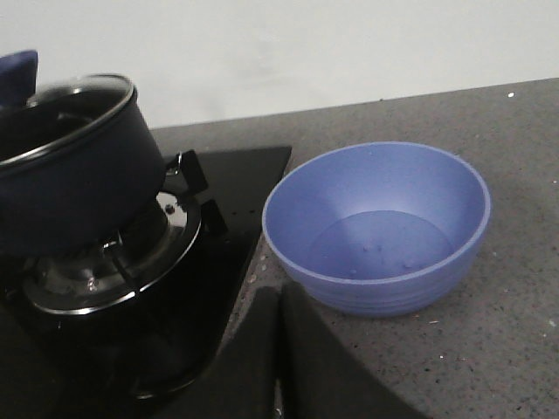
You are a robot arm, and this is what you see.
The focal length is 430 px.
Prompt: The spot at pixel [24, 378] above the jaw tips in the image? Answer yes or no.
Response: No.

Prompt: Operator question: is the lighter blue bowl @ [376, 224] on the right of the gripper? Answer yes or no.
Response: yes

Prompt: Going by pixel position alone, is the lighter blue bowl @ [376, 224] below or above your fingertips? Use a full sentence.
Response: In the camera image, the lighter blue bowl @ [376, 224] is above the fingertips.

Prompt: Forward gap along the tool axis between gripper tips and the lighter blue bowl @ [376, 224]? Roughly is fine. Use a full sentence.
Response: The approach-axis offset between the TCP and the lighter blue bowl @ [376, 224] is 9 in.

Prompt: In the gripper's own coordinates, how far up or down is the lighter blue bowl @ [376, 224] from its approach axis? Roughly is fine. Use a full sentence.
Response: The TCP, moving up or down in the gripper's own frame to center on the lighter blue bowl @ [376, 224], needs to go 3 in down.

